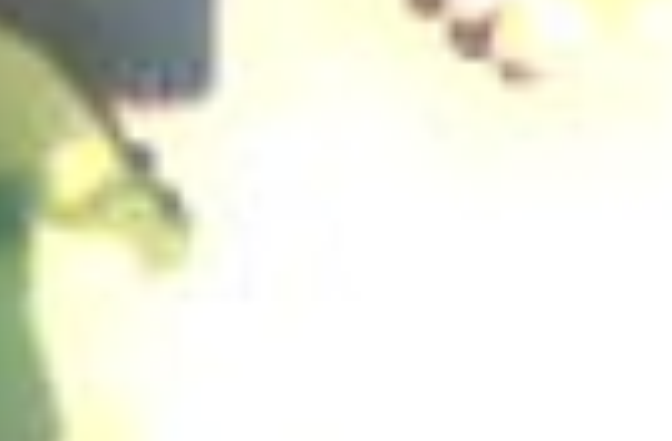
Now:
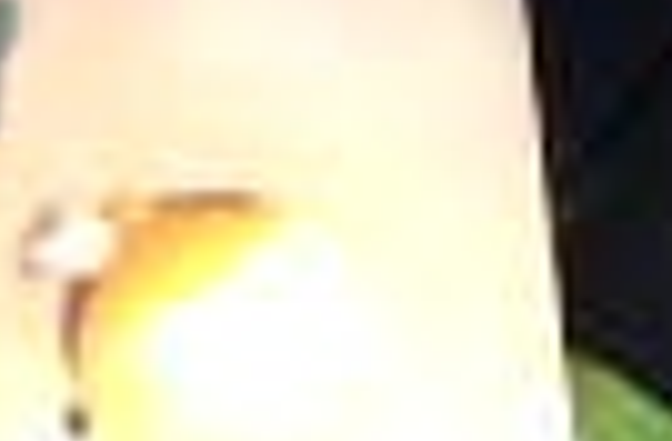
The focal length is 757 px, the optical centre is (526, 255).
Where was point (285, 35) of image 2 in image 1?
out of view
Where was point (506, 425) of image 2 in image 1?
out of view
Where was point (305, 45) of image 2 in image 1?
out of view
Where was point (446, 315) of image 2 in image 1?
out of view
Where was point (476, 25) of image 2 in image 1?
out of view
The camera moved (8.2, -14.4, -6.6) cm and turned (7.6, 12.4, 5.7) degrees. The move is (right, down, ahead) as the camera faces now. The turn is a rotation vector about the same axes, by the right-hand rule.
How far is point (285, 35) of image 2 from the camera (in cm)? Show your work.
Match in image 1: out of view, so can't triangulate
Estimated depth ~ 34.9 cm
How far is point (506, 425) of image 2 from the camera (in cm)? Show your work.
Match in image 1: out of view, so can't triangulate
Estimated depth ~ 38.8 cm
